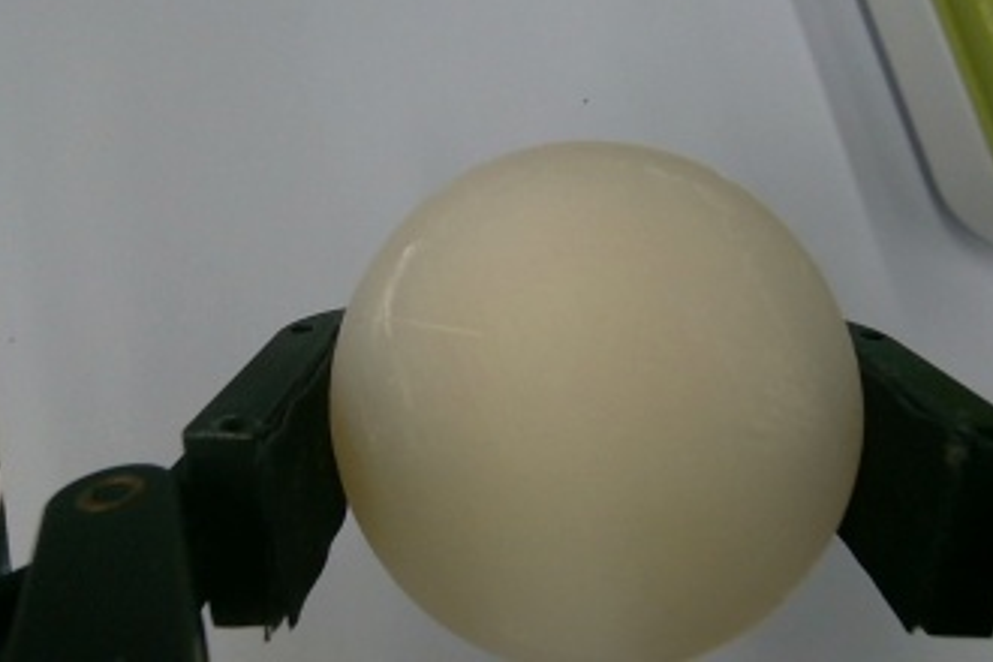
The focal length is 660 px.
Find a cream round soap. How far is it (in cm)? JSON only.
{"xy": [597, 389], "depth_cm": 7.2}
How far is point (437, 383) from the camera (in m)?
0.074
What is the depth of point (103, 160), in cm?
17.1
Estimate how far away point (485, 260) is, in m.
0.074
